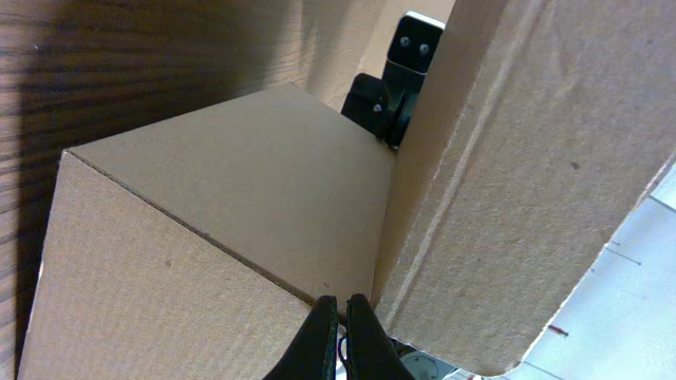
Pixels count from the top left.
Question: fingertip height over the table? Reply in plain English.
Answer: The tips are 107 mm up.

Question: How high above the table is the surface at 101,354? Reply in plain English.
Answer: It's 42 mm up.

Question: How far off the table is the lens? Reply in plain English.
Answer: It's 93 mm up.

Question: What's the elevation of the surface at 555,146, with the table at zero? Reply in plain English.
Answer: Its height is 132 mm.

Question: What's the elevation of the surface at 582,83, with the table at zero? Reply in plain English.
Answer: Its height is 129 mm.

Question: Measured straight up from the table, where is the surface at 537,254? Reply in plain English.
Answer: Its height is 144 mm.

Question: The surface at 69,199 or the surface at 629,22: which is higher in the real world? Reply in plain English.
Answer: The surface at 629,22 is higher.

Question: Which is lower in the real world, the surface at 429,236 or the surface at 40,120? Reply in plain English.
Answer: It's the surface at 40,120.

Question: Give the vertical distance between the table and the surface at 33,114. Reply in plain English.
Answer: Its height is 0 mm.

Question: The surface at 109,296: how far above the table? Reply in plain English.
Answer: Its height is 42 mm.

